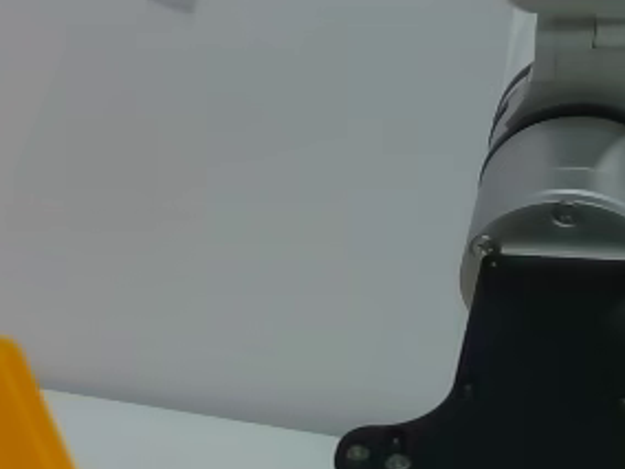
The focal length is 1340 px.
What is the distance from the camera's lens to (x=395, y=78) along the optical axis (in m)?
0.827

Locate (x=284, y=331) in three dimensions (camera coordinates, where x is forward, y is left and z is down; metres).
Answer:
(0.857, 0.017, 0.062)

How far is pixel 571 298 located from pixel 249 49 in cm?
50.8

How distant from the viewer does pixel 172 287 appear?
0.860 meters

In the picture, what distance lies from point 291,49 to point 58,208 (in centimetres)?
18.1

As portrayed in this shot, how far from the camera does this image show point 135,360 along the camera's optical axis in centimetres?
87.0

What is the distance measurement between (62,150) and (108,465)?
222 mm

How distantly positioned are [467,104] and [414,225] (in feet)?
0.261

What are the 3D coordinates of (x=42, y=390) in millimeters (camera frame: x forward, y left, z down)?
(861, 176, 102)

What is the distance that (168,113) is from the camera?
844 mm

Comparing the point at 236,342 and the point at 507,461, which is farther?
the point at 236,342

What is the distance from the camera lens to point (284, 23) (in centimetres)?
82.8

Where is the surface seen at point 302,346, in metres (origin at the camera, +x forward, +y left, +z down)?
(0.858, 0.006, 0.072)

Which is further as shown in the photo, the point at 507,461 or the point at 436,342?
the point at 436,342

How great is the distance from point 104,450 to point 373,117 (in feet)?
0.853

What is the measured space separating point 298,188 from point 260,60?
0.270ft

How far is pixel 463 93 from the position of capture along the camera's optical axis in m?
0.824

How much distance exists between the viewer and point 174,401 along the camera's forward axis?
34.31 inches

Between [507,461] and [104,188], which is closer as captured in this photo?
[507,461]

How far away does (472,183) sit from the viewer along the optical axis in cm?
83.0

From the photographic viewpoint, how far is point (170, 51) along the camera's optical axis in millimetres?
838
